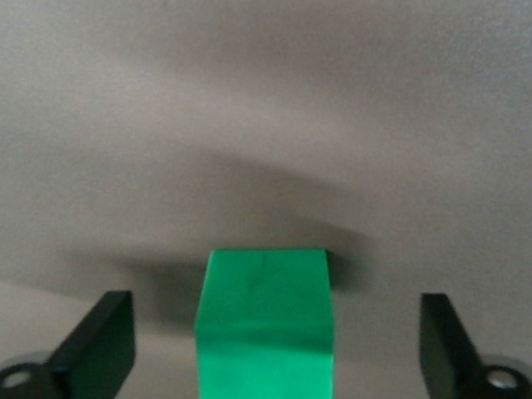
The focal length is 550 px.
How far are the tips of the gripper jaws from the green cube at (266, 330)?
1.4 in
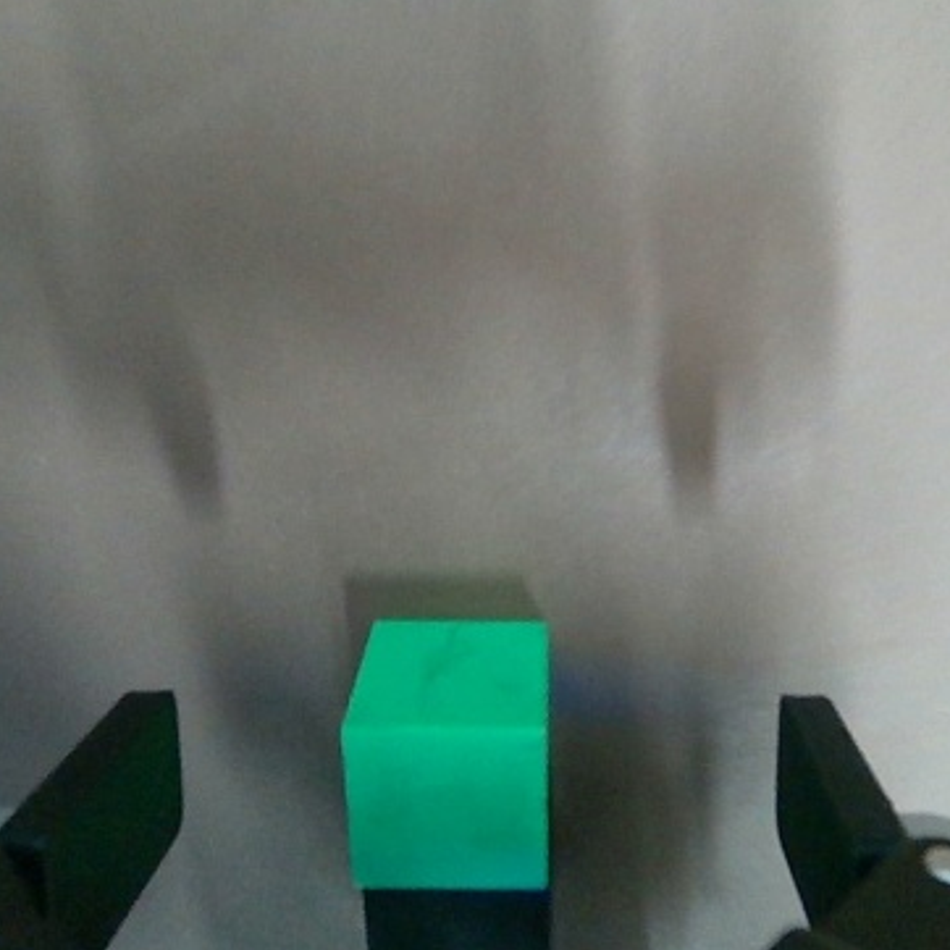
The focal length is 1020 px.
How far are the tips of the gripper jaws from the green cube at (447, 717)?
0.9 in
